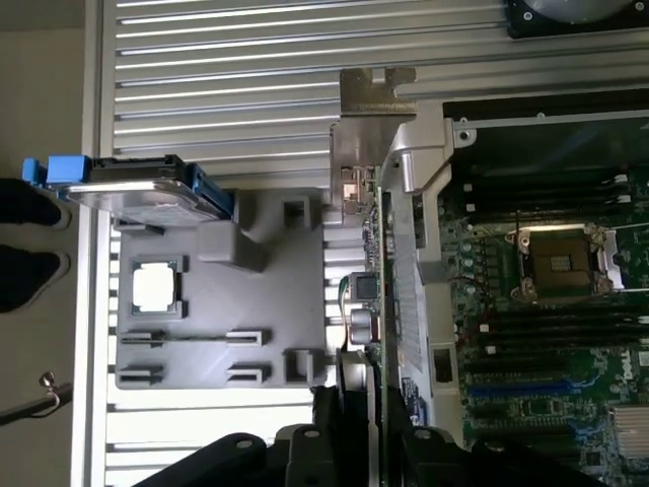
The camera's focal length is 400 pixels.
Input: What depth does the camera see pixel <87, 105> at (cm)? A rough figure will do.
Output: 47 centimetres
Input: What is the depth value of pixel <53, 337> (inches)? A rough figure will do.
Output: 49 inches
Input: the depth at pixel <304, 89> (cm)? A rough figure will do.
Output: 45 centimetres
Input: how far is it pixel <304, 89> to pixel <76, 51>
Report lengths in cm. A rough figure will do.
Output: 128 centimetres
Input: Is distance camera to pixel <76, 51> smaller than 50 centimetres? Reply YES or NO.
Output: NO
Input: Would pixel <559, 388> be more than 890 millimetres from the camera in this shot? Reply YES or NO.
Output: NO
